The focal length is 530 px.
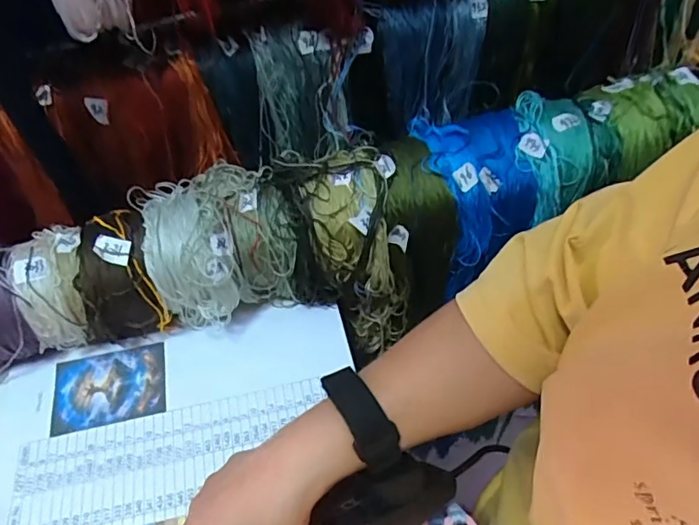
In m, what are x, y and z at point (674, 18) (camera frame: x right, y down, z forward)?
(0.354, -0.265, 0.608)

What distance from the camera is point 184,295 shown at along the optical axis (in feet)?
1.444

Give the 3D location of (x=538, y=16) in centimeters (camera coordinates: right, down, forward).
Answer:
(19.9, -25.9, 58.4)

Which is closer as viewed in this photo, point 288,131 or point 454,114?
point 288,131

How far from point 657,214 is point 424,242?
24.0cm

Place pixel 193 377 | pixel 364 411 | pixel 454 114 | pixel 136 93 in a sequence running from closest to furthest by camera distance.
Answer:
pixel 364 411 → pixel 193 377 → pixel 136 93 → pixel 454 114

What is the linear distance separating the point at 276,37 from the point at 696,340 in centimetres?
45.7

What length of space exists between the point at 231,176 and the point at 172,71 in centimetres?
13.7

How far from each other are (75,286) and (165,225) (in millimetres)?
85

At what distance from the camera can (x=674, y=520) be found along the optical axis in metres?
0.199

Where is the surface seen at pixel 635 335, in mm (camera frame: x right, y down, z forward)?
(128, 33, 243)

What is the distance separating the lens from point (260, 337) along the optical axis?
1.581 feet

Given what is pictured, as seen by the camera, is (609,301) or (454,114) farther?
(454,114)

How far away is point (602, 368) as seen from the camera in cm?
25.3

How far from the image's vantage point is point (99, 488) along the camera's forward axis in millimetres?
396

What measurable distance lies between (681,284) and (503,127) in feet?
0.935

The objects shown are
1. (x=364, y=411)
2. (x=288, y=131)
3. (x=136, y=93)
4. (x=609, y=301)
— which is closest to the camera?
(x=609, y=301)

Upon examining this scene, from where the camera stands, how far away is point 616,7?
1.935 feet

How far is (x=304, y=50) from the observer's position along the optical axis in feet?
1.740

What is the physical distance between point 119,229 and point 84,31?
16.6 cm

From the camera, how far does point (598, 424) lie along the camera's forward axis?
0.776 feet

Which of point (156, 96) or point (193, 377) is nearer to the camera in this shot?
point (193, 377)

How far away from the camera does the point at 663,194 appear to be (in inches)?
10.15
